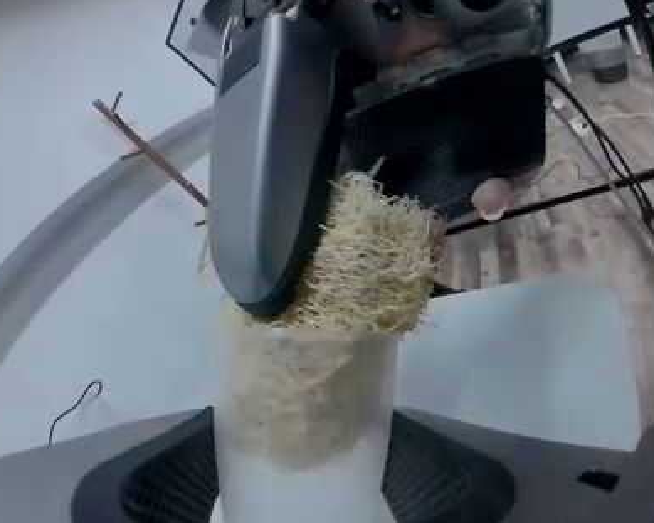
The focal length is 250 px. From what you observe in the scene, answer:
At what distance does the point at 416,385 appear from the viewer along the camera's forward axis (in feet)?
0.83

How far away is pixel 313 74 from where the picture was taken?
63 mm

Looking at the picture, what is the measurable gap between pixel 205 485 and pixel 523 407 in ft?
0.78

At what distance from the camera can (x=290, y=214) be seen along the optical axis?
6.7 cm

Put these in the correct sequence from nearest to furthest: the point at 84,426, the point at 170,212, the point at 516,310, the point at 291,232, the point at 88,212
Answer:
the point at 291,232, the point at 516,310, the point at 84,426, the point at 88,212, the point at 170,212

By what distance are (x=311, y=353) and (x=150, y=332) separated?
39.73 inches

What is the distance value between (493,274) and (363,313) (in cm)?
130.0

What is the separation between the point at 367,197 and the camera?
2.89 inches

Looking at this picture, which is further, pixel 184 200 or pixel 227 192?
pixel 184 200

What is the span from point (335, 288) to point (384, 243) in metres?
0.02

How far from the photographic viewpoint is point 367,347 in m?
0.06

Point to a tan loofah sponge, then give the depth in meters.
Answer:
(350, 279), 0.071 meters

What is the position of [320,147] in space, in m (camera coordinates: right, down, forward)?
(-0.001, -0.032, 0.068)

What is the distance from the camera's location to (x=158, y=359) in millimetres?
779

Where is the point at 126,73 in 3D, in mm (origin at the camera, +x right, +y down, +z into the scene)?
(-891, -910, 827)

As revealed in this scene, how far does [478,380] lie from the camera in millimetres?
211

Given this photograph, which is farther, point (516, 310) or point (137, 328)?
point (137, 328)

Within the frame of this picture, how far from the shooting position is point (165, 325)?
0.84 meters
